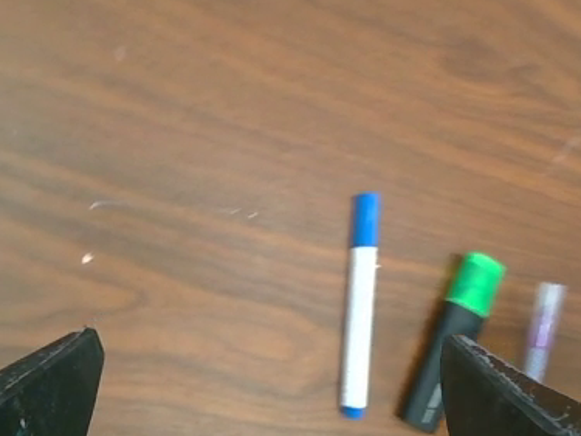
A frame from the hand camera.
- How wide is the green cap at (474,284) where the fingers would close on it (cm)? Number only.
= 2.6
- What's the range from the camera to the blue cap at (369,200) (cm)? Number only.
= 33.5
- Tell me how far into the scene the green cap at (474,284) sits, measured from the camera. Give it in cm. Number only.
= 34.6
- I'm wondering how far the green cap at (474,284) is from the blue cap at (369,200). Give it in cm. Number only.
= 7.8
